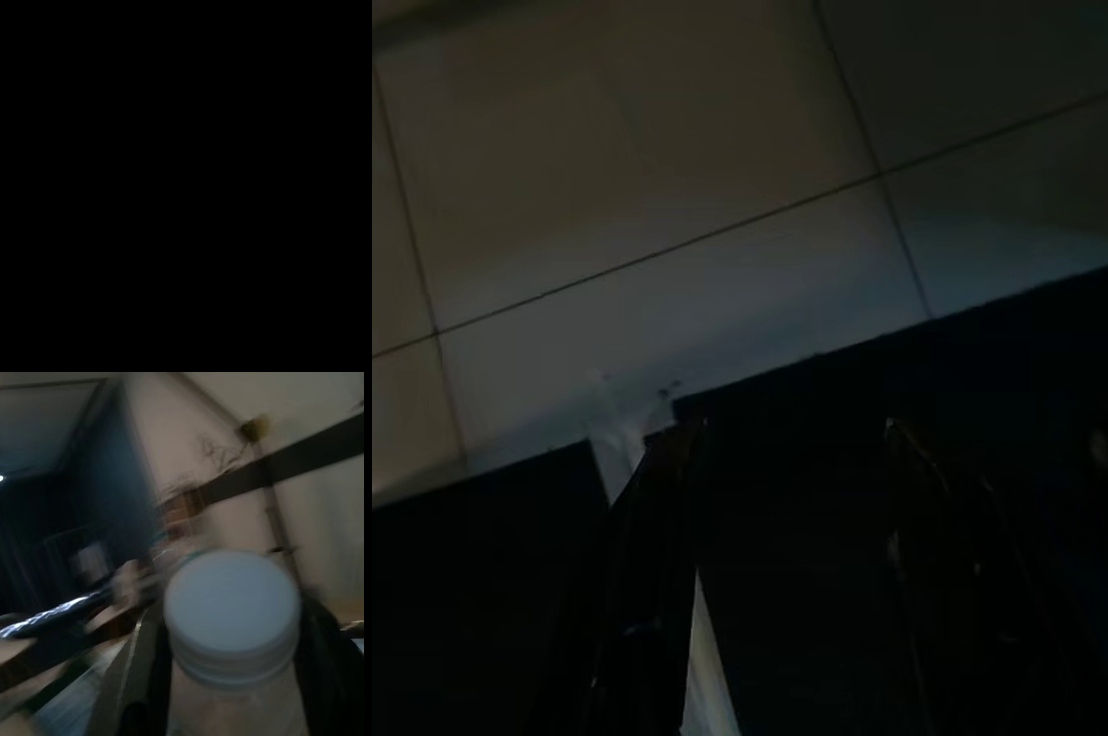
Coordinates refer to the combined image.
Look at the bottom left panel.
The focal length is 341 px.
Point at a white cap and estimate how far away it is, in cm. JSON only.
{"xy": [231, 614], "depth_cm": 8.1}
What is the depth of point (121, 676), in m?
0.071
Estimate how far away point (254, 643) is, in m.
0.076
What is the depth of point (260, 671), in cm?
7.7
